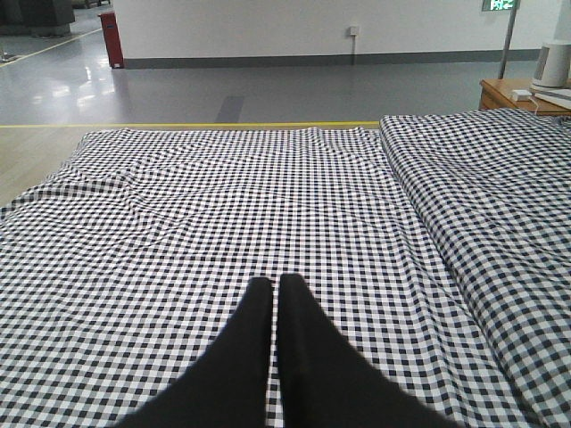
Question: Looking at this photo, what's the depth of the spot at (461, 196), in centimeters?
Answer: 92.4 cm

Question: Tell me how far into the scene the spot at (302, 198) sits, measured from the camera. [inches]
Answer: 43.0 in

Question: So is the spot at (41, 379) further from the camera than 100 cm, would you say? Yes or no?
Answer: no

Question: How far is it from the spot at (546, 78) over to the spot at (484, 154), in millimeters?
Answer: 940 mm

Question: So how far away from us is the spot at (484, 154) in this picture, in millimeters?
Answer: 1124 mm

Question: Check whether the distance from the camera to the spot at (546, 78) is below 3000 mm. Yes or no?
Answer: yes

